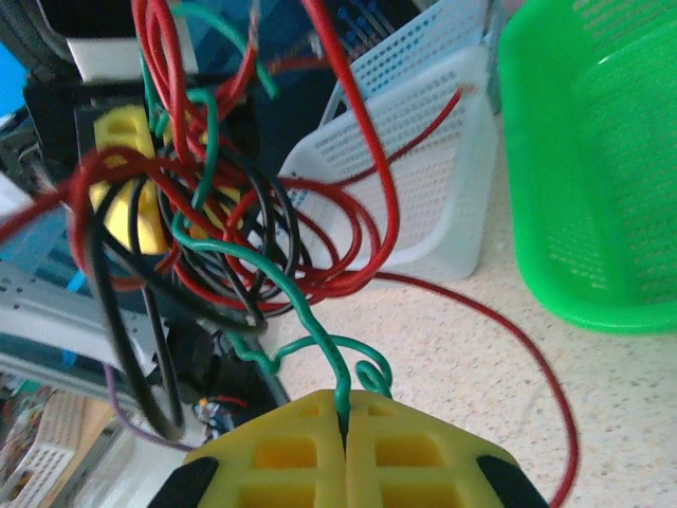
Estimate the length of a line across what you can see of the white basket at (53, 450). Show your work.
Actual span ≈ 8.2 cm
Edge pixels: (32, 446), (67, 465)
Span in pixels = √((67 − 32)² + (465 − 446)²) = 40 px
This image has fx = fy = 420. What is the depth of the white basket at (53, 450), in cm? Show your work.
Depth = focal length × actual span ÷ span in pixels = 420 × 8.2 ÷ 40 = 86.1 cm
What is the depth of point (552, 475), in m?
0.278
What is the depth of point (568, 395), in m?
0.296
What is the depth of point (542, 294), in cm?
24.6
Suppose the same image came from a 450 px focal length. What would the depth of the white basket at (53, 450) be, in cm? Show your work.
Depth = focal length × actual span ÷ span in pixels = 450 × 8.2 ÷ 40 = 92.2 cm
